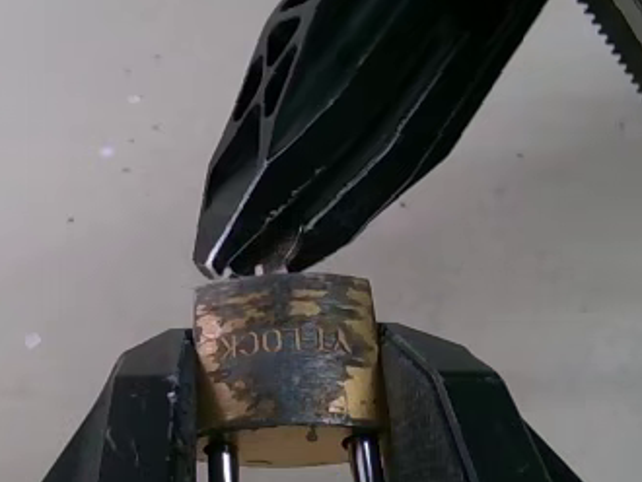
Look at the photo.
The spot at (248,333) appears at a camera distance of 9.4 centimetres.
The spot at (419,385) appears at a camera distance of 8.2 centimetres.
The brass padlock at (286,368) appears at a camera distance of 9.1 centimetres.
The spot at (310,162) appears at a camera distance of 11.3 centimetres.
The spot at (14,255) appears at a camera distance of 24.3 centimetres.
